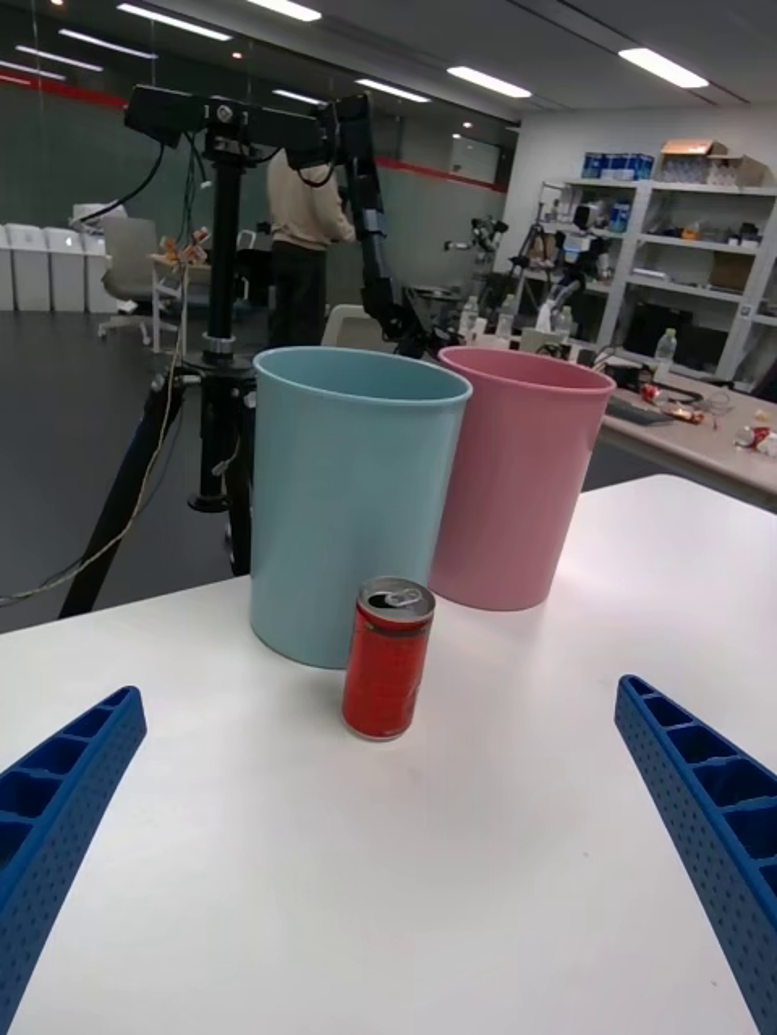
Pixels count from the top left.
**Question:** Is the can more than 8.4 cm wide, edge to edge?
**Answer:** No

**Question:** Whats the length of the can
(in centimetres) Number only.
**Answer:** 11.1

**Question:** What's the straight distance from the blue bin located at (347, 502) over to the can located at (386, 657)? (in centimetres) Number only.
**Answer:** 10.8

